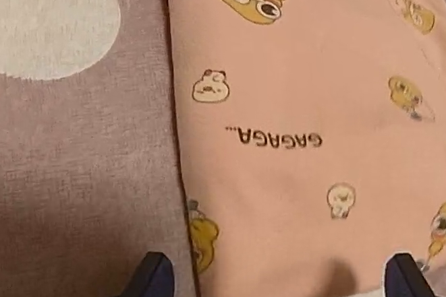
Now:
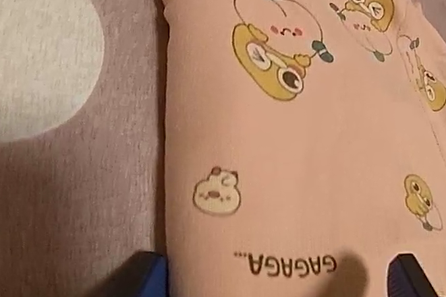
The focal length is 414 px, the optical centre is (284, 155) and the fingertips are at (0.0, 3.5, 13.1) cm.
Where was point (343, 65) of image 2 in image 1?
out of view
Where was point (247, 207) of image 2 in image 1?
[235, 96]
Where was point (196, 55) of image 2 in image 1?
[186, 0]
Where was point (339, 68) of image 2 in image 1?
[315, 0]
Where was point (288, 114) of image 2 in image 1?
[268, 33]
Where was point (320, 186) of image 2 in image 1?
[301, 82]
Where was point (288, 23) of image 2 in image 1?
out of view
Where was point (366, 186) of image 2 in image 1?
[347, 84]
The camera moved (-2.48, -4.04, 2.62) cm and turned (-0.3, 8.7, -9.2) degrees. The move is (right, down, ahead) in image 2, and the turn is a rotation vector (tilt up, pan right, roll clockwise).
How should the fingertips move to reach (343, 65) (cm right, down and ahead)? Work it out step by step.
Match in image 1: out of view, so can't triangulate
Depth ≈ 16.9 cm
Right of the camera = (x − centre x) × depth / focal length = (343 − 284) × 16.9 / 414 = 2.4 cm
Down from the camera = (y − centre y) × depth / focal length = (65 − 155) × 16.9 / 414 = -3.7 cm
Offset = (right, down, depth) − fingertips = (2.4, -3.7, 16.9) − (0.0, 3.5, 13.1) = (2.4, -7.2, 3.8) cm
Between the fingers? no
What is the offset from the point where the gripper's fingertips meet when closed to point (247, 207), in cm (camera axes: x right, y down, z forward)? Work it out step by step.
Match in image 1: (235, 96)
Lens distortion: small
Without the rotation = (235, 96) rotated by (0.3, -8.7, 9.2) degrees = (180, 80)
Disparity in y = 80 − 207 = -127 px
Pixels from centre = 80 − 155 = -75 px
Depth = (focal length × move down − pixels from centre × move ahead) / disparity = (414 × (-4.04) − (-75) × 2.62) / (-127) = (-1672.56 − (-196.5)) / (-127) = -1476.06 / (-127) = 11.6 cm
Right of the camera = (x − centre x) × depth / focal length = (247 − 284) × 11.6 / 414 = -1.0 cm
Down from the camera = (y − centre y) × depth / focal length = (207 − 155) × 11.6 / 414 = 1.5 cm
Offset = (right, down, depth) − fingertips = (-1.0, 1.5, 11.6) − (0.0, 3.5, 13.1) = (-1.0, -2.0, -1.5) cm
Between the fingers? no
